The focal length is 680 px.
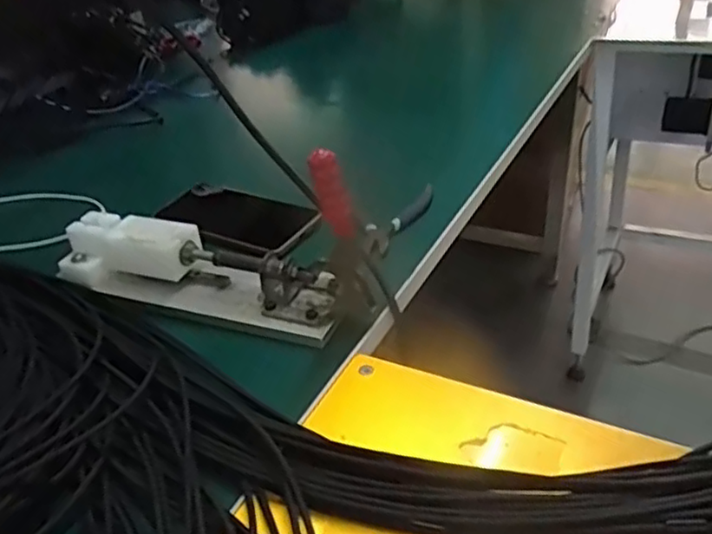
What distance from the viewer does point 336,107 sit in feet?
4.76

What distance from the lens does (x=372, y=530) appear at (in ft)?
1.20

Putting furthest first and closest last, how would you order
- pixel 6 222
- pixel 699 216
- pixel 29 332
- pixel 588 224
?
pixel 699 216, pixel 588 224, pixel 6 222, pixel 29 332

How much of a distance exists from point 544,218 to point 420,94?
0.47 m

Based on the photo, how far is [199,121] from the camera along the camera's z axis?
3.956 feet

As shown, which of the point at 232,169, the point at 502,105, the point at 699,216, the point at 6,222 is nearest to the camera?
the point at 6,222

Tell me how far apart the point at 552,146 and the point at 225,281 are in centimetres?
125.2

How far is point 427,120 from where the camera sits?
156.1 cm

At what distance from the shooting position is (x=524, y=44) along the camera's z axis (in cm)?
154.5

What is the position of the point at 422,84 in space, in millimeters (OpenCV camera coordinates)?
(150, -411, 1529)

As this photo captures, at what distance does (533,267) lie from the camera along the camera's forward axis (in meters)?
1.78

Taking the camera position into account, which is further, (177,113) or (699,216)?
(699,216)

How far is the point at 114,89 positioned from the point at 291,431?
0.77 meters

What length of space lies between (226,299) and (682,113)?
99.5 cm

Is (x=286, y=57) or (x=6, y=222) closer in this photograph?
(x=6, y=222)

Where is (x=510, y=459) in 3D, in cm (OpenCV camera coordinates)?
(9.1, 11.3, 39.8)

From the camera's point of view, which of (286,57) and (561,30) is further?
(561,30)

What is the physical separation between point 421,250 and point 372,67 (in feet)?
1.46

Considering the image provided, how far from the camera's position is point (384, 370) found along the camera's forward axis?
0.47 meters

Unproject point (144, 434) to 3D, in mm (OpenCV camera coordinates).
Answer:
(-133, 105, 426)

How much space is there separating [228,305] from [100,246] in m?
0.13

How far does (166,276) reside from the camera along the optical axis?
0.55 metres

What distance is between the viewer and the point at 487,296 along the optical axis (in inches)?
68.41
